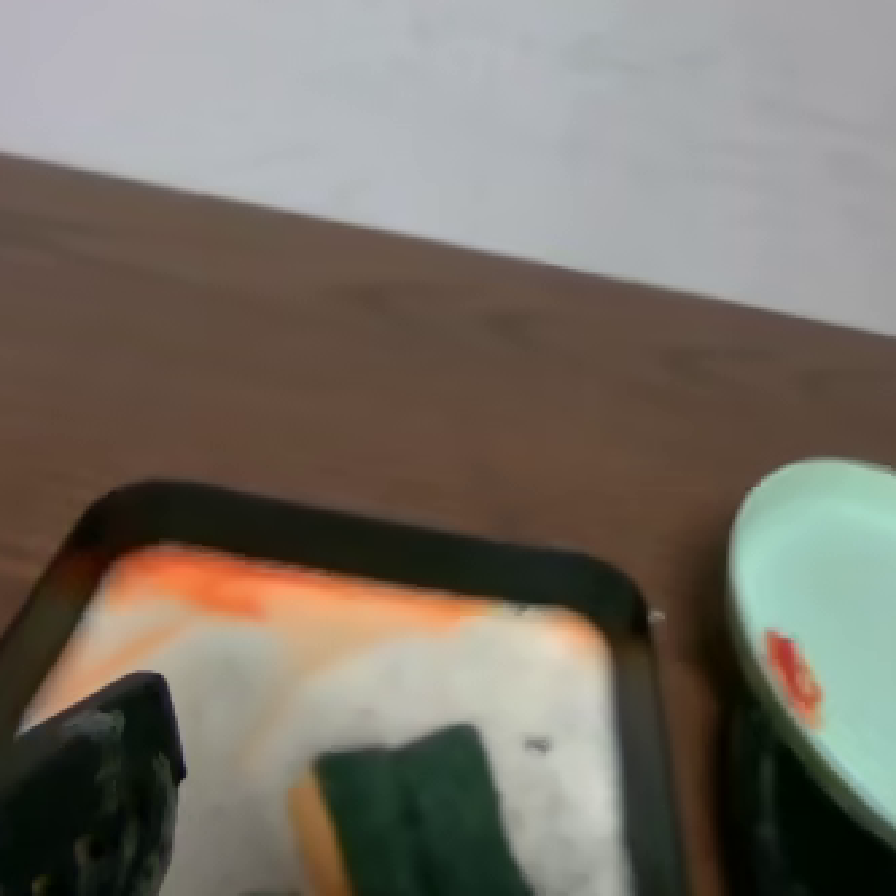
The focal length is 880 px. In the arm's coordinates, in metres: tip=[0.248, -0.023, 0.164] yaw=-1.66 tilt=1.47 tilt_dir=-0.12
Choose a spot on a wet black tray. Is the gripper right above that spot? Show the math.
Wet black tray: at (805, 854)
Going straight down, the gripper lands: below the picture
Gap right in the picture ≈ 0.122 m
Gap up in the picture ≈ 0.093 m
Picture right, in the arm's axes = (cos(yaw), sin(yaw)) = (cos(-1.66), sin(-1.66)) = (-0.089, -0.996)
Picture up, in the arm's axes = (-sin(yaw), cos(yaw)) = (0.996, -0.089)
Move = gap right × picture right + gap up × picture up = 0.122 × (-0.089, -0.996) + 0.093 × (0.996, -0.089) = (0.082, -0.130) m
Target = tip + move = (0.248, -0.023) + (0.082, -0.130) = (0.330, -0.153) m
Distance to move = √(0.082² + (-0.130)²) = 0.154 m
Lined up (within 0.02 m)? 0.154 ≥ 0.02, so no
